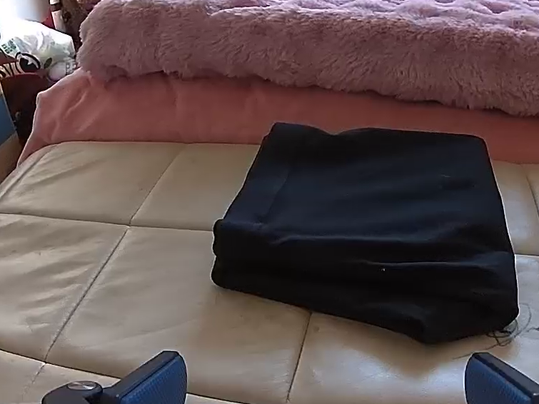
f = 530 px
Prompt: depth of the cream bench at (37,270)
Response: Around 44.4 cm

Prompt: I'm curious how wide the black pants at (365,231) is.
Response: Around 24.3 cm

